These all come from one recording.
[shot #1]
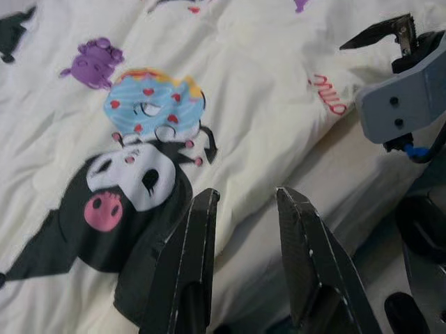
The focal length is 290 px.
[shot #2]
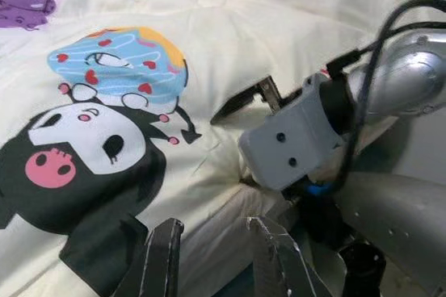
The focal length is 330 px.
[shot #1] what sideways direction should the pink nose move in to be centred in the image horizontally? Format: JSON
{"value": "right"}

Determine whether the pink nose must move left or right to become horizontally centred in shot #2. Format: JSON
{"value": "right"}

